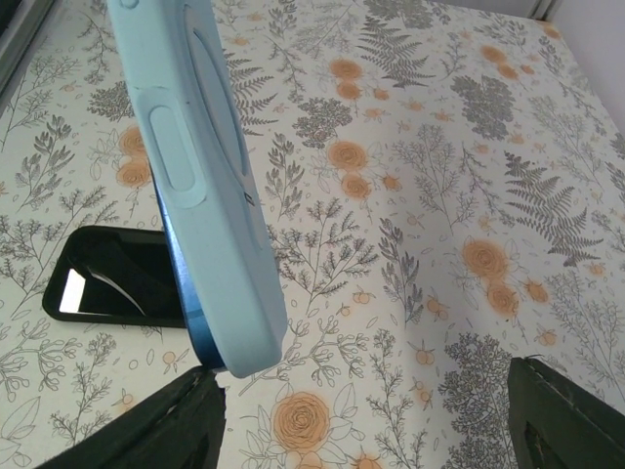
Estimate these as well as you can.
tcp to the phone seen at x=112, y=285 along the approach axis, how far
~7.1 inches
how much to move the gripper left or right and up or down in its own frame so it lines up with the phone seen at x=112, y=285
left: 7.3 inches, then down: 3.5 inches
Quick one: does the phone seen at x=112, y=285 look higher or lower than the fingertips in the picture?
higher
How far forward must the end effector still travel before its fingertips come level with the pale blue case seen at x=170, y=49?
~1.1 inches
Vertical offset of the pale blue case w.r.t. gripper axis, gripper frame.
up: 2.7 inches
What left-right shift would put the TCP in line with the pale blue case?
left: 1.8 inches
